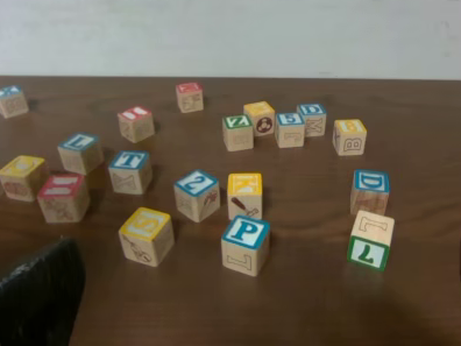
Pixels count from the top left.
### For the next grasp on the yellow-faced cube at <348, 135>, shift left or shift right? Reply in plain English.
Right, judging by the image.

### How far away is the patterned cube at <196, 188> from the hand's fingertips in centimeters? Reply in plain English.
24.8 cm, roughly.

### how far ahead of the gripper tips is the yellow-faced cube at <348, 135> along its axis
Use centimeters. Reply in plain English.
Around 31.6 cm forward.

